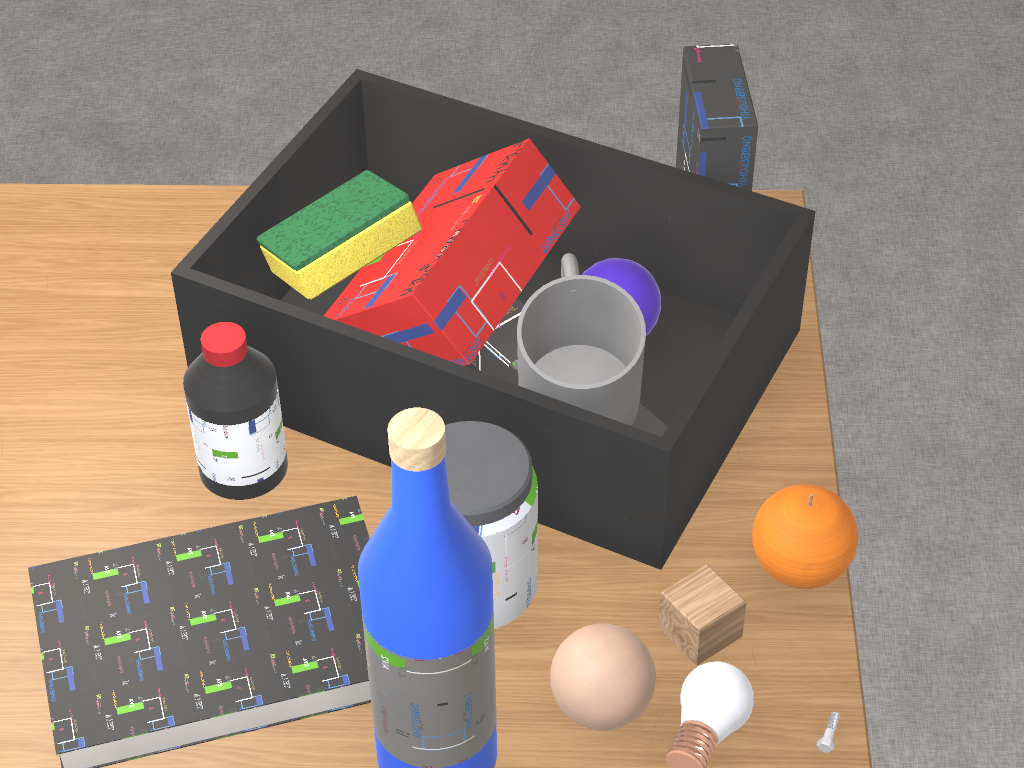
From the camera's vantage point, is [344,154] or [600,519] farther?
[344,154]

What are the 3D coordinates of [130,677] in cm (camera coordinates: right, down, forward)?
(-24.3, 18.7, 127.4)

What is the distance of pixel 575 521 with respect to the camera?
53.98 inches

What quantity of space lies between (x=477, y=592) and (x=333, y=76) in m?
1.85

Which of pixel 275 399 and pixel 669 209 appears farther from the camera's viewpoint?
pixel 669 209

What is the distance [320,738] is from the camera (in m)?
1.27

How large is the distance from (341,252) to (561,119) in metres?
1.41

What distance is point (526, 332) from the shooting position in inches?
53.20

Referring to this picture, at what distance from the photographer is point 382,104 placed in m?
1.56

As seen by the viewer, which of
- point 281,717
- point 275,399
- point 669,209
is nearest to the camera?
point 281,717

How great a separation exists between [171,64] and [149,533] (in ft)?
5.29

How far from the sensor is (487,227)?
4.639 feet

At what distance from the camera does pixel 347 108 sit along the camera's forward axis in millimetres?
1544

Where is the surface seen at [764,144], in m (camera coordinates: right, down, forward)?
(0.346, -0.328, 2.741)

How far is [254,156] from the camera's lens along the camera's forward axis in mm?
2734

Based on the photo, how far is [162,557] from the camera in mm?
1342

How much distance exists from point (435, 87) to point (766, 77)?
471mm

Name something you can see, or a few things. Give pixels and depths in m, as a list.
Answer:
- bottle (235,415): 1.348 m
- ball (603,677): 1.228 m
